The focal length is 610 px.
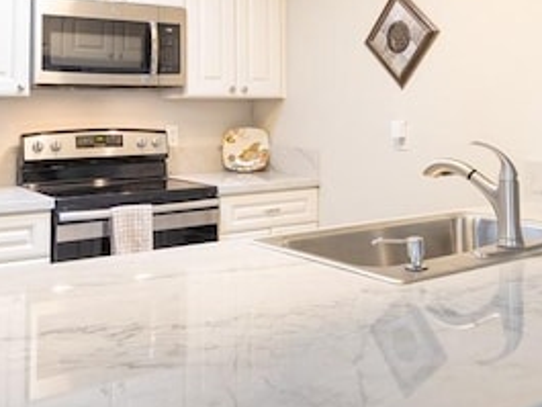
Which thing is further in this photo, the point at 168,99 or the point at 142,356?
the point at 168,99

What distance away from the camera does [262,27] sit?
10.8 feet

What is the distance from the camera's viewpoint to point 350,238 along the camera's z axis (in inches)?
66.1

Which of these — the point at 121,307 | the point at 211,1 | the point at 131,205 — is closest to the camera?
the point at 121,307

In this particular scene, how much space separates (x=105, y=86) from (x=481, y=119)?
172 cm

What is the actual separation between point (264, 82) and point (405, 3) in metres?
0.98

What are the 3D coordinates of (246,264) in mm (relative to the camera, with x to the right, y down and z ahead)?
(-53, 121, 1275)

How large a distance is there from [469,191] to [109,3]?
1.84 metres

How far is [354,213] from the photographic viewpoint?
3035 mm

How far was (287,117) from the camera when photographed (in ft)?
11.2

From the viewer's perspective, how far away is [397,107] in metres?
2.74

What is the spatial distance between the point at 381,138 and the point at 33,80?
63.8 inches

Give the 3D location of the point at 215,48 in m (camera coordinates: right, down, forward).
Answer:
(-0.30, -0.84, 3.17)

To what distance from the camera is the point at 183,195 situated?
2.75 metres

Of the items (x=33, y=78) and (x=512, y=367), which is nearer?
(x=512, y=367)

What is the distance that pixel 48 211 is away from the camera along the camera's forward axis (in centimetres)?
245

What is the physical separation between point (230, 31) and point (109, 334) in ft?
8.45

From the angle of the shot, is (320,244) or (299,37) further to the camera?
(299,37)

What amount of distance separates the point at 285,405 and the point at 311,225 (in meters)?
2.58

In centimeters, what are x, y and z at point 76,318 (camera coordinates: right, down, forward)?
(-29, 17, 93)

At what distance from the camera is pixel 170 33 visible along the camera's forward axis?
2.98m

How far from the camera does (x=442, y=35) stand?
8.24 feet

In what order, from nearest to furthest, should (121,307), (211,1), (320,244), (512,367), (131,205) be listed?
(512,367) → (121,307) → (320,244) → (131,205) → (211,1)
